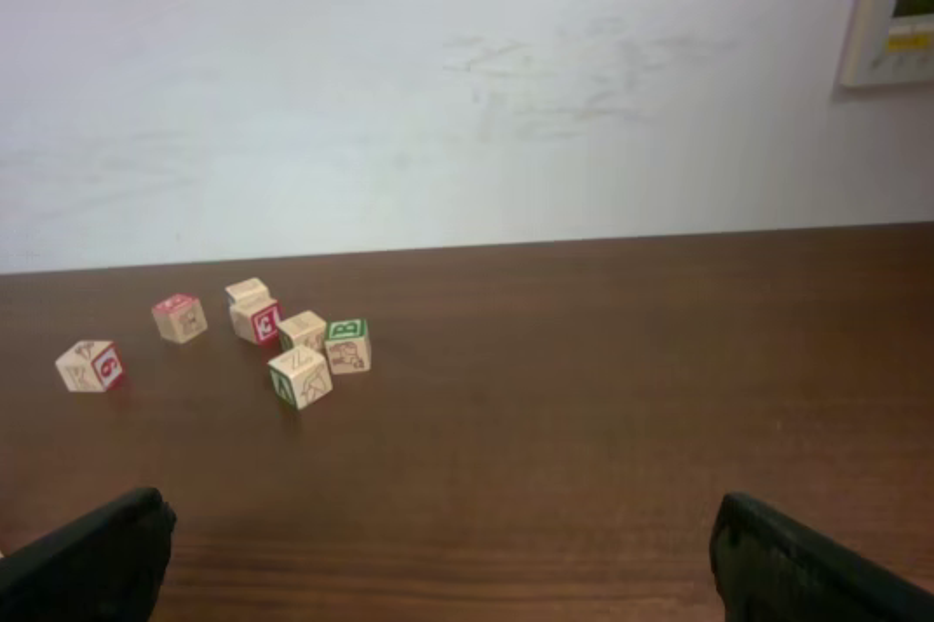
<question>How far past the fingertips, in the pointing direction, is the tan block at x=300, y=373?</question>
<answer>26.5 cm</answer>
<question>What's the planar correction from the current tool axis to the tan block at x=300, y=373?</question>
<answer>left by 9.6 cm / down by 13.0 cm</answer>
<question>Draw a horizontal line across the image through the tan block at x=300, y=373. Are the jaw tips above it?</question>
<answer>no</answer>
